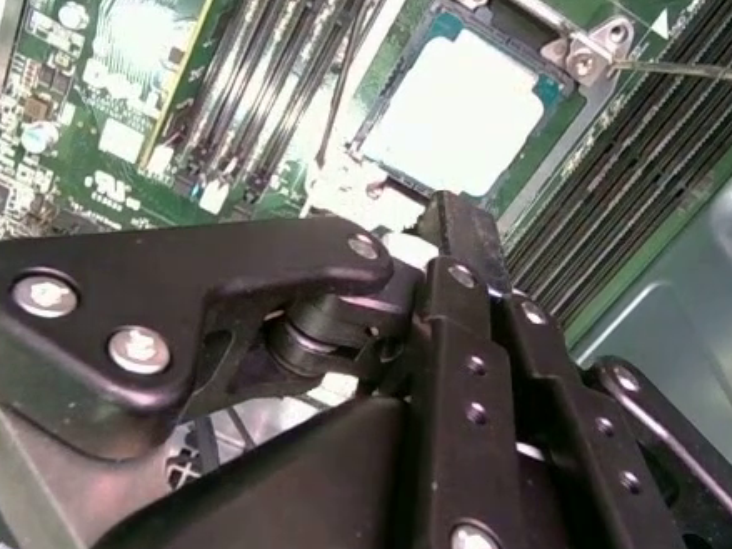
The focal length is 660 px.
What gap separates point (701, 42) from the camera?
0.640 ft

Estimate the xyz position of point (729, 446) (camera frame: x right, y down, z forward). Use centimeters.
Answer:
(9.7, 4.6, 16.9)

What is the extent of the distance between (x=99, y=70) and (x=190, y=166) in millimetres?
43

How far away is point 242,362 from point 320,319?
15 millimetres

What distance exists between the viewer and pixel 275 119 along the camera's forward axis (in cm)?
22.2

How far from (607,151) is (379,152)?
7.6cm

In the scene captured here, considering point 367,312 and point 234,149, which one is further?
point 234,149

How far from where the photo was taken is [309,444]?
0.256 feet

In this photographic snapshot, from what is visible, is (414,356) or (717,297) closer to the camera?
(414,356)

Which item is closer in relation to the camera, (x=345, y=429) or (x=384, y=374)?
(x=345, y=429)

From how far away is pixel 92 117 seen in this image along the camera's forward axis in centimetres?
23.2

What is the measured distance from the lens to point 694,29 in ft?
0.634

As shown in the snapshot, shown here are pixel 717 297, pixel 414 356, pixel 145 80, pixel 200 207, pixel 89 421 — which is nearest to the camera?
pixel 89 421

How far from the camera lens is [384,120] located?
0.213 m

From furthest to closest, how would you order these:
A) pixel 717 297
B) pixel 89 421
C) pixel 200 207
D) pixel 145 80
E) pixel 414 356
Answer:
pixel 200 207 → pixel 145 80 → pixel 717 297 → pixel 414 356 → pixel 89 421

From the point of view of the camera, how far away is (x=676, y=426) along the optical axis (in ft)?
0.371

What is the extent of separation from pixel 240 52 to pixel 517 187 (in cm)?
10.2

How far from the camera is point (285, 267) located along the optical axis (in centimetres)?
10.3

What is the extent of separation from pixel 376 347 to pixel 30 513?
0.199 feet

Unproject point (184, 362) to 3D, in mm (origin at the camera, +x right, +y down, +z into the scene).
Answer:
(-21, 10, 77)

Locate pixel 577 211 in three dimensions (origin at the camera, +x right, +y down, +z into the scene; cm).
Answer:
(7.5, -2.2, 23.0)

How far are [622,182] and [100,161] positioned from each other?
18.3 cm

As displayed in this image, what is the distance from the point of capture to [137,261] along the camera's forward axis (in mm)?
88
